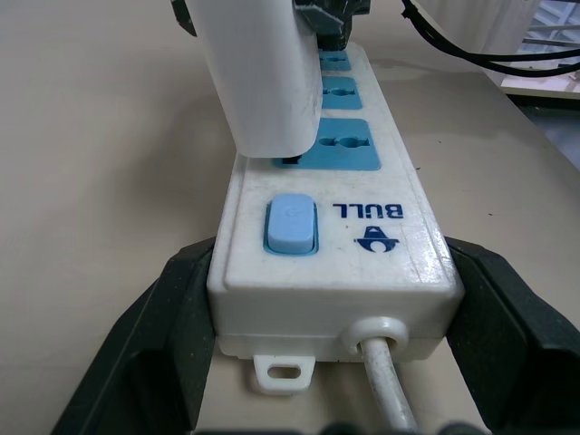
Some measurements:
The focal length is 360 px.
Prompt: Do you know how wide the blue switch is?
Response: 1.2 centimeters

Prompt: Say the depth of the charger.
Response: 7.8 centimeters

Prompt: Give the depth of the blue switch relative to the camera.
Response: 8.5 centimeters

